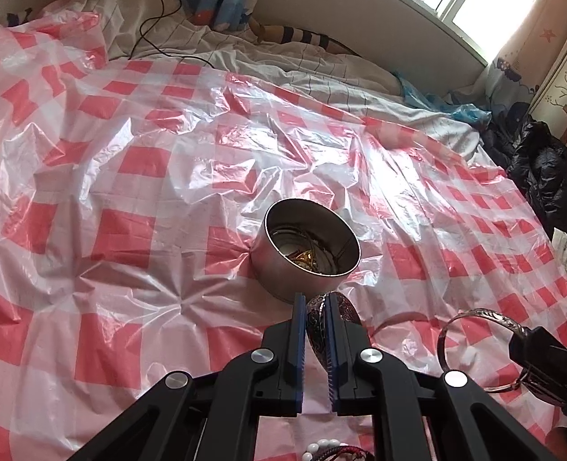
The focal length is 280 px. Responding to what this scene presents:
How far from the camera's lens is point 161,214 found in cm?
25.1

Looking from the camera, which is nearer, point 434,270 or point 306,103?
point 434,270

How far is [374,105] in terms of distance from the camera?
68.5cm

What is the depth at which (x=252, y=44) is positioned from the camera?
0.71 meters

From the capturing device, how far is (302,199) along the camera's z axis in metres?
0.29

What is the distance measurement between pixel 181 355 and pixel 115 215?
0.14 meters

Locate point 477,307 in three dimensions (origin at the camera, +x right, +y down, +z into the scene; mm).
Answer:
(296, 119, 338)

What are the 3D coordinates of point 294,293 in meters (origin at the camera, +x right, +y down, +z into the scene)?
(0.009, 0.056, 0.243)

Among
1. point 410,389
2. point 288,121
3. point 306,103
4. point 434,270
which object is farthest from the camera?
point 306,103

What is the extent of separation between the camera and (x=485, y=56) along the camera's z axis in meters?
0.92

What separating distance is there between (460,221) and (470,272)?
120 mm

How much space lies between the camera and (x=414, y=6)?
763 millimetres

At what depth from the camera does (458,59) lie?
93.8 centimetres

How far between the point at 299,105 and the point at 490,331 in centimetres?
56.8

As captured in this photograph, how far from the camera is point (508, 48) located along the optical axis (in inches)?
29.90

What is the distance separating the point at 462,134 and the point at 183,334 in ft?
3.42

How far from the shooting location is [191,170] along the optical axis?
1.004 feet

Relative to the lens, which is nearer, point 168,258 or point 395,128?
point 168,258

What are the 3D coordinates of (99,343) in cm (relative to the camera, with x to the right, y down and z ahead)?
(-13.9, 8.2, 16.0)

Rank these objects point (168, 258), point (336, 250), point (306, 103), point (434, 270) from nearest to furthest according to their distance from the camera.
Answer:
point (168, 258) < point (336, 250) < point (434, 270) < point (306, 103)

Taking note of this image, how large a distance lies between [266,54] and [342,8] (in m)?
0.44

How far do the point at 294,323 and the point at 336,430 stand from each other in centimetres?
15.2
